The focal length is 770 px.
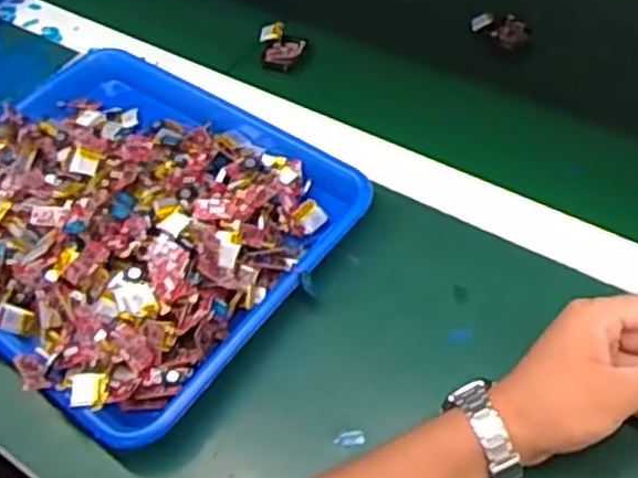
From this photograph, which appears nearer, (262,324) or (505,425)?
(505,425)

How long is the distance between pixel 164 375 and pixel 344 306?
12.3cm

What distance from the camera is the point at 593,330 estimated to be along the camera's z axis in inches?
16.69

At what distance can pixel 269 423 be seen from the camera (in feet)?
1.67

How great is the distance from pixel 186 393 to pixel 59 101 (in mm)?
328

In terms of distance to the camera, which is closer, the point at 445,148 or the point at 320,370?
the point at 320,370

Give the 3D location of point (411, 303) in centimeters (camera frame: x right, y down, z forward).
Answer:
(6.5, 4.3, 53.9)

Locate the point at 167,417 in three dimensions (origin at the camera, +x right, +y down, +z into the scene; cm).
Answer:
(-8.9, 10.7, 50.4)

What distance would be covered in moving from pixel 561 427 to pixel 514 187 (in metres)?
0.42

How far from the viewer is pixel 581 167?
0.81 metres

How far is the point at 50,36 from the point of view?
2.568 ft

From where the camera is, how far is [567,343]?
1.398 feet

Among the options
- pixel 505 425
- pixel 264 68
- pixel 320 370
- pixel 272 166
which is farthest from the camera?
pixel 264 68

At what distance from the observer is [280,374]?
0.52m

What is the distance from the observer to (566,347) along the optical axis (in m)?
0.43

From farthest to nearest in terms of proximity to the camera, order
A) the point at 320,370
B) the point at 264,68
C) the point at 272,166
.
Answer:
the point at 264,68 → the point at 272,166 → the point at 320,370

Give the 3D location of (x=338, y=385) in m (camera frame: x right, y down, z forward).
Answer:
(0.015, 0.093, 0.517)

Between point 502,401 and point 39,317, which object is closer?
point 502,401

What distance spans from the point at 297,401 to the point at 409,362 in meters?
0.07

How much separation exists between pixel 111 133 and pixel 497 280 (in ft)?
1.14

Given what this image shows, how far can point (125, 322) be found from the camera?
52.8cm

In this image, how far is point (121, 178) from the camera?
0.60 m

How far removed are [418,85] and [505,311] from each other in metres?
0.32
